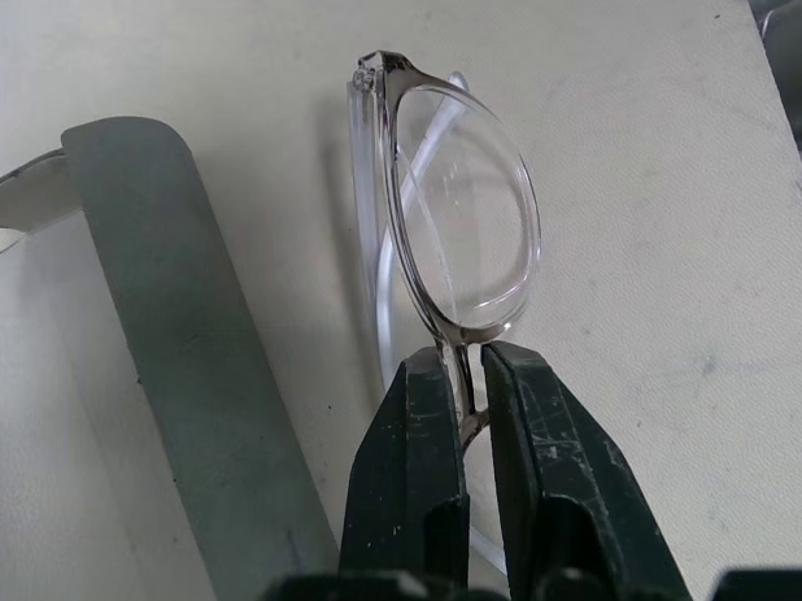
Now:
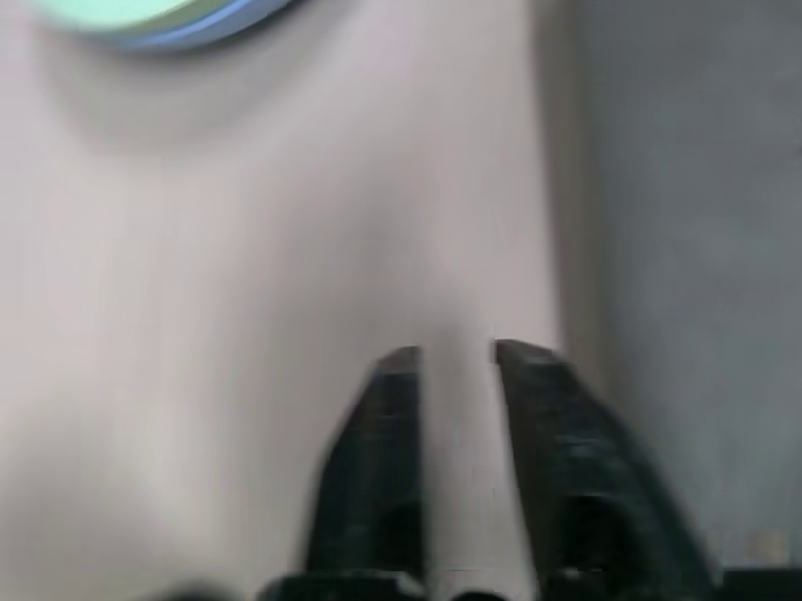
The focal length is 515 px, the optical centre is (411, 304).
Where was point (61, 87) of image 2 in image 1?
out of view
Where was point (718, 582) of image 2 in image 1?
on the gripper
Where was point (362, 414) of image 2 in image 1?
on the gripper
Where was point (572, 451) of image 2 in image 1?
on the gripper
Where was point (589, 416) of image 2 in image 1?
on the gripper
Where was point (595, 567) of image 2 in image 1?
on the gripper
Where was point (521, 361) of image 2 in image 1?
on the gripper
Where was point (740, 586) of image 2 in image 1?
on the gripper
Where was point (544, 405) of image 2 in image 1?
on the gripper
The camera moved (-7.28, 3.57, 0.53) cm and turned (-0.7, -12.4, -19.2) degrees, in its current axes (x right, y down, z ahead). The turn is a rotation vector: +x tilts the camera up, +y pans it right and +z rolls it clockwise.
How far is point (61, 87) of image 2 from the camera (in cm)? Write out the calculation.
Same point in image 1: out of view, so can't triangulate
Depth by eye ≈ 22.5 cm
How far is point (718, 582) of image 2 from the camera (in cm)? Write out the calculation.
Same point in image 1: it moves with the camera, so can't triangulate
Depth by eye ≈ 5.6 cm
